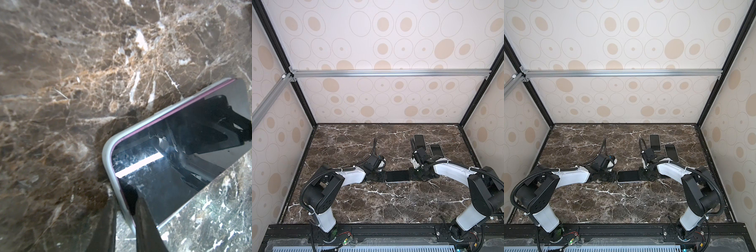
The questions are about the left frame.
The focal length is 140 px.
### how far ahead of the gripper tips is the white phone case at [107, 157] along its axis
about 8 mm

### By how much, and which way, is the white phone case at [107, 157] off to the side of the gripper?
10 mm left

